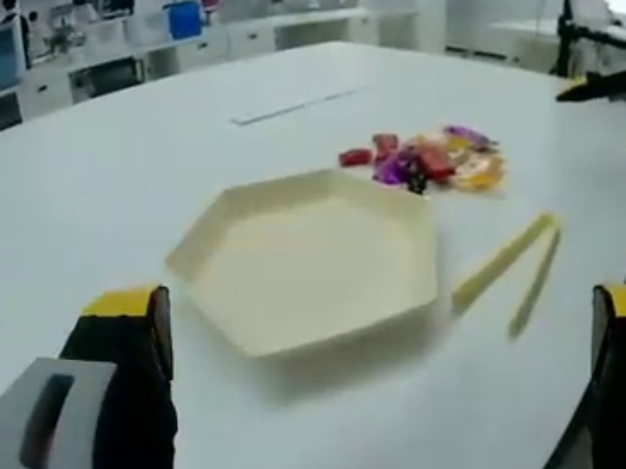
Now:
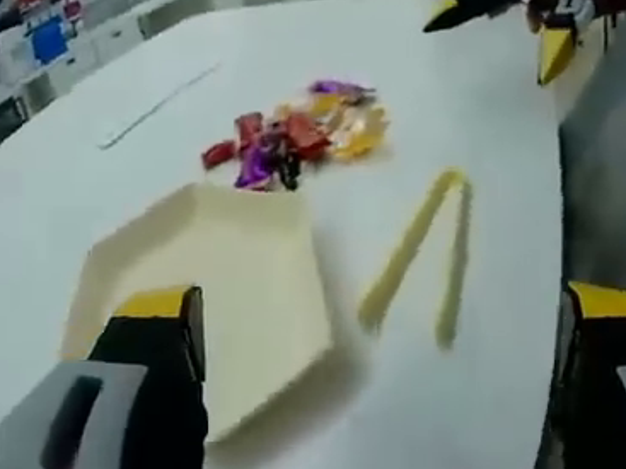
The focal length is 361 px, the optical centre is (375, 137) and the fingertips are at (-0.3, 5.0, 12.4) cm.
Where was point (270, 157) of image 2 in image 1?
[403, 170]
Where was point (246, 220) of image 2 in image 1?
[377, 207]
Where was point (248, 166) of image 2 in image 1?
[383, 171]
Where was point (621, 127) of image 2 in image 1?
out of view
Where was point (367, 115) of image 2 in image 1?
[490, 160]
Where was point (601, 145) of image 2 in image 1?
out of view
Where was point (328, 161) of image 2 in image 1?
[451, 186]
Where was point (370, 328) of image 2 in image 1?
[457, 312]
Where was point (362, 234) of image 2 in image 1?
[468, 244]
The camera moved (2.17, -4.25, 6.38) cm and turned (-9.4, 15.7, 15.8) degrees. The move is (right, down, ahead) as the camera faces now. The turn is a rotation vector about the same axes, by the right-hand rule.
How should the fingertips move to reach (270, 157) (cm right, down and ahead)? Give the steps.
In image 1: (403, 170)
Lens distortion: small
Without the rotation = (403, 170) rotated by (9.4, -15.7, -15.8) degrees = (304, 116)
Shift in y = 116 - 157 = -41 px
Pixels from centre = 116 - 137 = -21 px
Depth = (focal length * move down - pixels from centre * move ahead) / shift = (361 * (-4.25) - (-21) * 6.38) / (-41) = (-1534.25 - (-133.98)) / (-41) = -1400.27 / (-41) = 34.2 cm
Right of the camera: about -10.2 cm
Down from the camera: about 2.0 cm
From the fingertips = (right, down, depth) - fingertips = (-10.2, 2.0, 34.2) - (-0.3, 5.0, 12.4) = (-9.9, -3.0, 21.8) cm
Between the fingers? no
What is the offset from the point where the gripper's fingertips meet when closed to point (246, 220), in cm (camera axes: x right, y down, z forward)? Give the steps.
In image 1: (377, 207)
Lens distortion: too large to triangulate
Depth by eye: about 26.6 cm
Right of the camera: about -10.1 cm
Down from the camera: about 6.5 cm
From the fingertips = (right, down, depth) - fingertips = (-10.1, 6.5, 26.6) - (-0.3, 5.0, 12.4) = (-9.8, 1.5, 14.2) cm
Between the fingers? no
